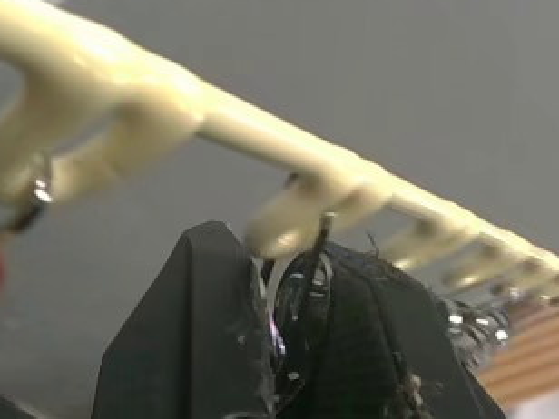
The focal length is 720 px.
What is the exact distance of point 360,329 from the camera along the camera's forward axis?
0.077 metres

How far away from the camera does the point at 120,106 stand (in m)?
0.072

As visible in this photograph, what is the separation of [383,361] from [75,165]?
0.129 ft

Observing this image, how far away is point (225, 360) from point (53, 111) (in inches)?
1.17

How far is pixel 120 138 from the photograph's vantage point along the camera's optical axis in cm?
7.6

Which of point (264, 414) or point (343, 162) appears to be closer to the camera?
point (264, 414)

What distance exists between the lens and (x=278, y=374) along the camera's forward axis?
8.6 centimetres

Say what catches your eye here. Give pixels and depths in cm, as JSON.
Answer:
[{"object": "small metal clip", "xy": [294, 312], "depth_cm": 8.6}]

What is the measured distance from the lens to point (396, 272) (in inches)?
3.28

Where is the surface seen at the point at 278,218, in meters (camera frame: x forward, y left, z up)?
(0.096, 0.000, -0.001)

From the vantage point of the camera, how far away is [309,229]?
0.095 metres

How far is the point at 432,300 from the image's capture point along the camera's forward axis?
80 mm

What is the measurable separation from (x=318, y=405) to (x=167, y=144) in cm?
3.4

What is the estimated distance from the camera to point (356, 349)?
76mm

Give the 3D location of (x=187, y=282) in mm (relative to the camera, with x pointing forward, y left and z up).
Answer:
(77, 10, -8)

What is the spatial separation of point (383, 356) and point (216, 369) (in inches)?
0.65
